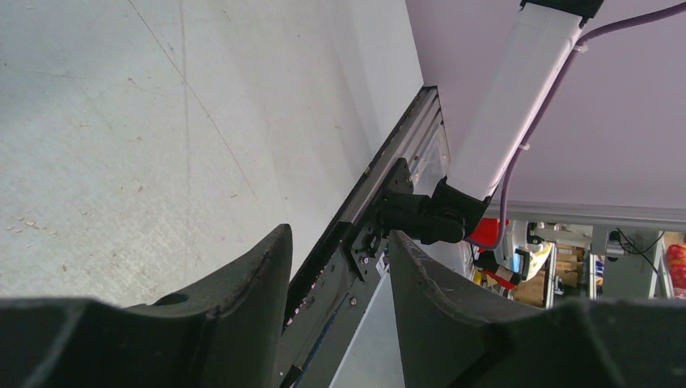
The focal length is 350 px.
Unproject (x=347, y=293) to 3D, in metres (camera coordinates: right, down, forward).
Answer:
(0.003, 0.123, 0.436)

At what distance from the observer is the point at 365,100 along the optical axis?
463mm

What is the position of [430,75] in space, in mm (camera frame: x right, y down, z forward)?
(165, -231, 666)

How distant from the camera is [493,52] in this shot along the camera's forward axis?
593 mm

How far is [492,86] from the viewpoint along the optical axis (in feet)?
1.116

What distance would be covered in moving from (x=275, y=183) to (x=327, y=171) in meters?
0.083

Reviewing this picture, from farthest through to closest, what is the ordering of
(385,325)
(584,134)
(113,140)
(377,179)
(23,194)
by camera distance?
(584,134)
(385,325)
(377,179)
(113,140)
(23,194)

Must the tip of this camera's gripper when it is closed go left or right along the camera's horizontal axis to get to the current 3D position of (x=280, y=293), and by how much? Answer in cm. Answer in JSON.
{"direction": "left", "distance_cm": 2.0}

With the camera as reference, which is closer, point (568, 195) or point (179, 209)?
point (179, 209)

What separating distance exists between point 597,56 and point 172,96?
0.600 meters

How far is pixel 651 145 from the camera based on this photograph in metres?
0.576

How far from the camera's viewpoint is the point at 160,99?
23.6 centimetres

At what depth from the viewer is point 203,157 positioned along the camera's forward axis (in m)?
0.266

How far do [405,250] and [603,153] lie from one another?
26.86 inches

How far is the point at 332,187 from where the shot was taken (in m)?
0.408

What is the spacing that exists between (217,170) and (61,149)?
0.102m

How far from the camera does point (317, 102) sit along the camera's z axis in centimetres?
37.8

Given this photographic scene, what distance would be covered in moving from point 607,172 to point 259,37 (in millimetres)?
663

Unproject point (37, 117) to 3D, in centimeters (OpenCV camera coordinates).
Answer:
(-16.3, -4.1, 18.2)

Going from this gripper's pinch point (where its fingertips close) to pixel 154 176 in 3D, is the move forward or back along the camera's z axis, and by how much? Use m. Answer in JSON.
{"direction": "forward", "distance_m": 0.086}

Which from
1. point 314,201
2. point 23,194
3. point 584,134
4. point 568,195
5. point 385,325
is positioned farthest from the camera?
point 568,195

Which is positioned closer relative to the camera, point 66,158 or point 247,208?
point 66,158

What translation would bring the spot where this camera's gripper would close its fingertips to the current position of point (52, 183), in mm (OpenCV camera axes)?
(-159, -24, 39)

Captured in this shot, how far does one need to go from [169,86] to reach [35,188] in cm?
10.2

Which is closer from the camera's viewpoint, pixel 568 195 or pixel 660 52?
pixel 660 52

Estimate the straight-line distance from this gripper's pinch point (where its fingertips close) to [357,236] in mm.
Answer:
289

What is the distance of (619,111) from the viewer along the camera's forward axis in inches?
22.24
